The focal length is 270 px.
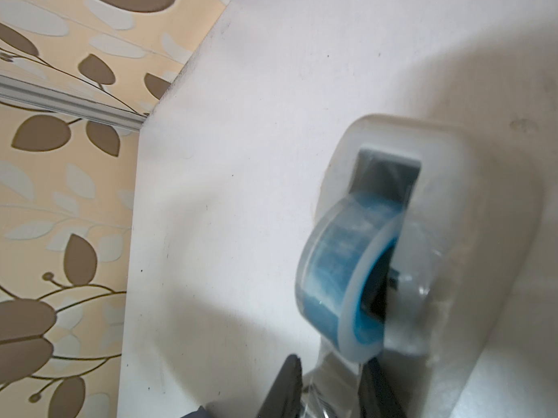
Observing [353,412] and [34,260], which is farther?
[34,260]

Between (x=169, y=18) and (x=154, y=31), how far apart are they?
0.046m

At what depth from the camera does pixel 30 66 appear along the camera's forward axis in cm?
60.8

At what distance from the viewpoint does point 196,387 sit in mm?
310

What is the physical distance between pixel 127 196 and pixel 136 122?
179 mm

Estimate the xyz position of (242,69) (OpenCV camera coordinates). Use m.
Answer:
(-0.032, -0.128, 0.280)

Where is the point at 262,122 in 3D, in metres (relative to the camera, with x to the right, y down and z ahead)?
(-0.012, -0.068, 0.238)

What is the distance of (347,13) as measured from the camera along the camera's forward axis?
0.532ft

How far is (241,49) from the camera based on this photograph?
0.289m

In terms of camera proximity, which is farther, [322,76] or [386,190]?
[322,76]

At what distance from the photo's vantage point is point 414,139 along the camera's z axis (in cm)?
6.7

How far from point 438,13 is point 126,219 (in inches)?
31.83

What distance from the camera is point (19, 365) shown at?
26.13 inches

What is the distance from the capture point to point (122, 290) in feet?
2.507

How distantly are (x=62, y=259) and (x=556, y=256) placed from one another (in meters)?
0.853

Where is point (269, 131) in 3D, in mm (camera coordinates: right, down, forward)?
(-6, -59, 227)

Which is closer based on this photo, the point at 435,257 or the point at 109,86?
the point at 435,257

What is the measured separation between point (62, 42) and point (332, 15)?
522 millimetres

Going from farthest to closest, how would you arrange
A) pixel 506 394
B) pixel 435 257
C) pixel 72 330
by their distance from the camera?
1. pixel 72 330
2. pixel 506 394
3. pixel 435 257

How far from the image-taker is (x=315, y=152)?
0.176 m

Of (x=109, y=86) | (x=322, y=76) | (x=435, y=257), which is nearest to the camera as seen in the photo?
(x=435, y=257)

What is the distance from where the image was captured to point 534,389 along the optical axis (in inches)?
2.87

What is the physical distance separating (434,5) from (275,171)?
0.137 m
